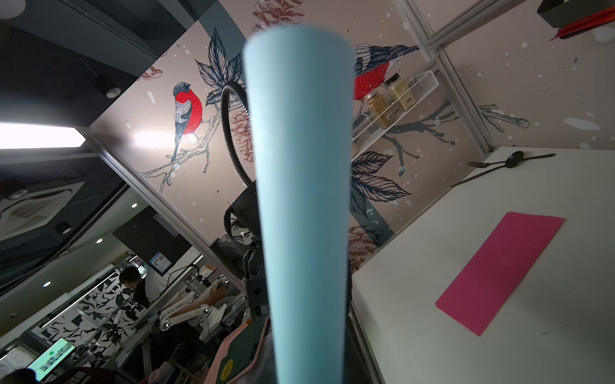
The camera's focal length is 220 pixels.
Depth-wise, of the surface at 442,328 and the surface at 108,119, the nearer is the surface at 442,328.
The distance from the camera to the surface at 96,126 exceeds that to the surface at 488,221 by 115 mm.
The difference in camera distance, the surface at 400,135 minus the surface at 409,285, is 207 mm.
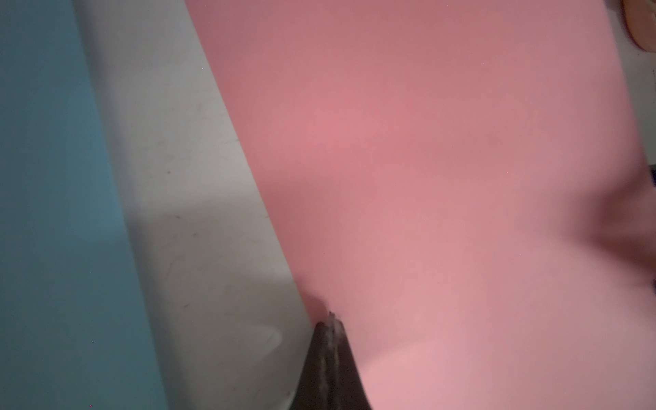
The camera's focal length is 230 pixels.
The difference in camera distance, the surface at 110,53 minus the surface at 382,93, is -27 mm.
